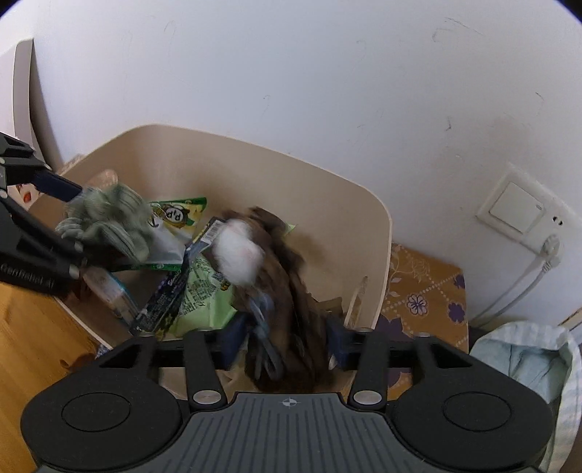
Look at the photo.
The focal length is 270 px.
Question: Give the pixel coordinates of the wall socket. Format: JSON
Answer: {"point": [524, 215]}

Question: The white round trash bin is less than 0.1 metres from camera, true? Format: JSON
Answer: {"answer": null}

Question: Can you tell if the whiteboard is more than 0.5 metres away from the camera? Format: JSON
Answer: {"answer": null}

